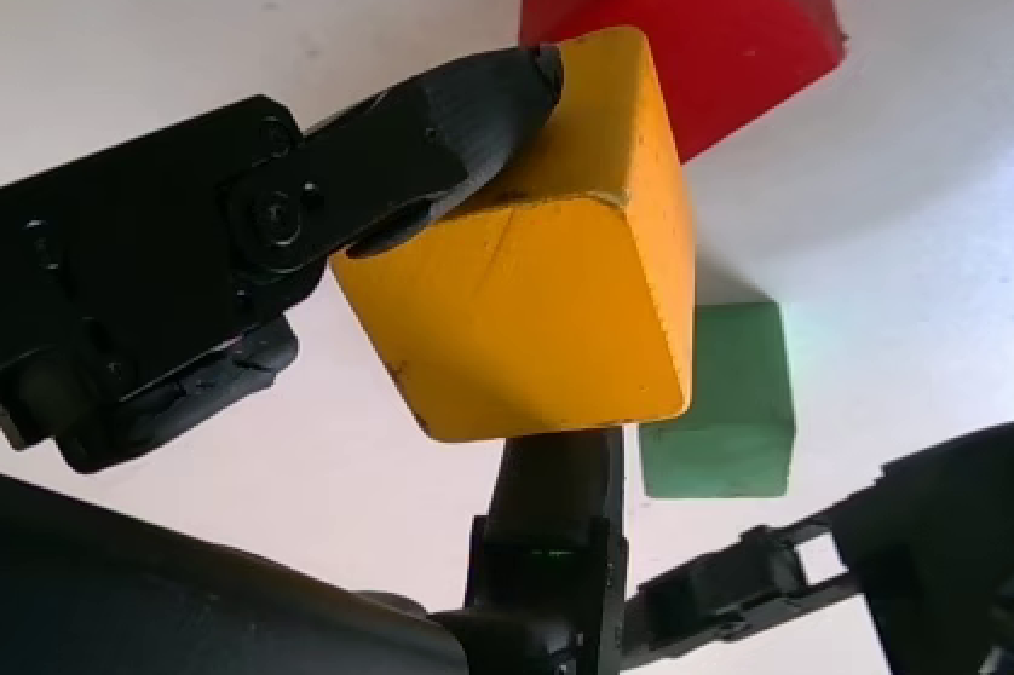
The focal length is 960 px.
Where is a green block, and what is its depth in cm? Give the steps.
Location: (724, 448)
Endpoints: (717, 308), (717, 497)
Apparent size = 497 - 308 = 189 px
Actual size ≈ 6.2 cm
Distance = focal length * actual size / apparent size = 960 * 6.2 / 189 = 31.5 cm
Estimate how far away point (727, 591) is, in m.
0.289
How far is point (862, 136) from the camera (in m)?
0.251
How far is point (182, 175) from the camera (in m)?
0.090
